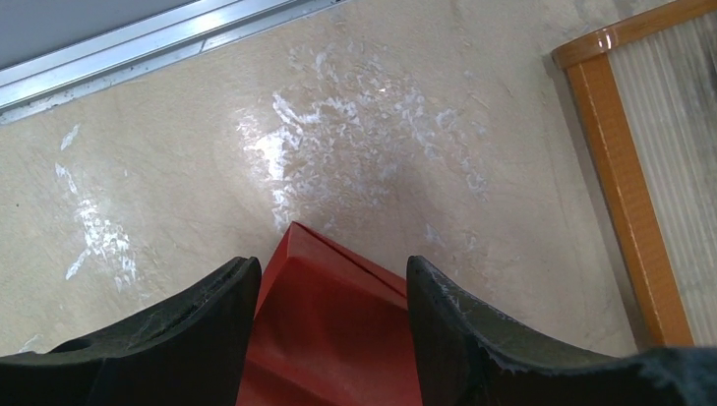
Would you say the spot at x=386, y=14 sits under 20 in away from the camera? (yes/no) yes
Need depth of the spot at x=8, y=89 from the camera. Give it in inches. 8.6
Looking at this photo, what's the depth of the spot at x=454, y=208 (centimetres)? 23.2
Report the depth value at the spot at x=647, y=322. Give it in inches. 9.2
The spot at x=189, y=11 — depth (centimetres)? 23.2
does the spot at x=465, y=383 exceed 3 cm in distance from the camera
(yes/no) yes
